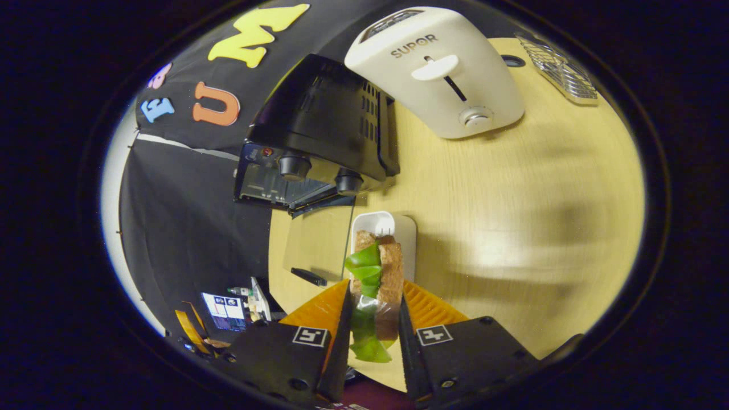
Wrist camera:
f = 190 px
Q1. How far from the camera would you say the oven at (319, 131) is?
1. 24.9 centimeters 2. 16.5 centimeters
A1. 2

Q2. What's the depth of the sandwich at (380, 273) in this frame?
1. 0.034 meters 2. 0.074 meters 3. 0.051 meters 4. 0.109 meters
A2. 4

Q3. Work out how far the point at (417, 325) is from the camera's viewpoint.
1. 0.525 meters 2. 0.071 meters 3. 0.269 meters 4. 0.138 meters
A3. 2

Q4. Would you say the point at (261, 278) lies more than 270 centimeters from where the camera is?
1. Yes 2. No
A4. 2

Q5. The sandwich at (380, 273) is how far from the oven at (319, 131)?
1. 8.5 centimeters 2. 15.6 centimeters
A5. 2

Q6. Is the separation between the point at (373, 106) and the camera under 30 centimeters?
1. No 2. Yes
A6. 2

